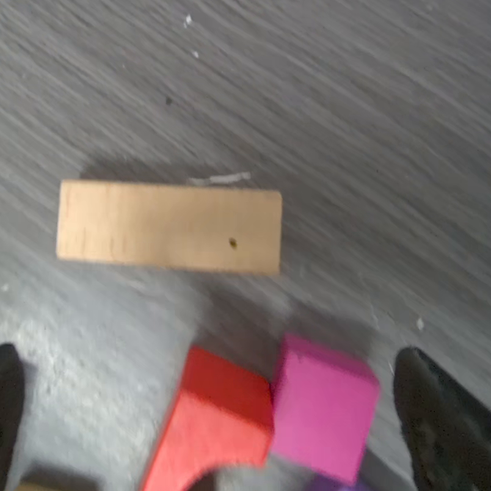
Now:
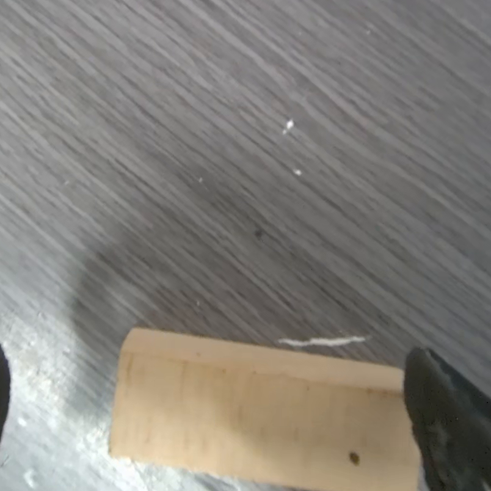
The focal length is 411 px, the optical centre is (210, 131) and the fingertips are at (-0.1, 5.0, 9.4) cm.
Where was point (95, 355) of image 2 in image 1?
[49, 201]
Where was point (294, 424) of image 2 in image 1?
[188, 222]
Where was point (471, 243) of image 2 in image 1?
[328, 97]
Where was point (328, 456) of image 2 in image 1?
[213, 243]
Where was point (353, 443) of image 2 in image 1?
[231, 231]
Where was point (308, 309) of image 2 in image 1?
[207, 156]
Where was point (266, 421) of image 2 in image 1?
[168, 222]
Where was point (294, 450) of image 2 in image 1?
[189, 241]
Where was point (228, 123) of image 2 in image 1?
[142, 22]
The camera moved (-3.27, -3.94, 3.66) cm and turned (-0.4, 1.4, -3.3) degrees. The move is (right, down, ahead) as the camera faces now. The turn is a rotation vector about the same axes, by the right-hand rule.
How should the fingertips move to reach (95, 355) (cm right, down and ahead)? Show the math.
Same point in image 1: (49, 201)
Lens distortion: small
Corrected for the turn = (49, 201) rotated by (0.4, -1.4, 3.3) degrees = (34, 189)
Disparity in y = 189 - 355 = -166 px
Pixels from centre = 189 - 131 = 58 px
Depth = (focal length × move down - pixels from centre × move ahead) / disparity = (411 × (-3.94) - 58 × 3.66) / (-166) = (-1619.34 - 212.28) / (-166) = -1831.62 / (-166) = 11.0 cm
Right of the camera ≈ -3.1 cm
Down from the camera ≈ 5.6 cm
From the fingertips = (right, down, depth) - fingertips = (-3.1, 5.6, 11.0) - (-0.1, 5.0, 9.4) = (-3.0, 0.6, 1.6) cm
If I closed now, would that point be between the fingertips? maybe
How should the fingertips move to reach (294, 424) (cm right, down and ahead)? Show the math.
Same point in image 1: (188, 222)
Lens distortion: small
Corrected for the turn = (188, 222) rotated by (0.4, -1.4, 3.3) degrees = (173, 217)
Disparity in y = 217 - 424 = -207 px
Pixels from centre = 217 - 131 = 86 px
Depth = (focal length × move down - pixels from centre × move ahead) / disparity = (411 × (-3.94) - 86 × 3.66) / (-207) = (-1619.34 - 314.76) / (-207) = -1934.1 / (-207) = 9.3 cm
Right of the camera ≈ 1.9 cm
Down from the camera ≈ 6.3 cm
From the fingertips = (right, down, depth) - fingertips = (1.9, 6.3, 9.3) - (-0.1, 5.0, 9.4) = (2.0, 1.3, -0.1) cm
If I closed now, would that point be between the fingertips? maybe
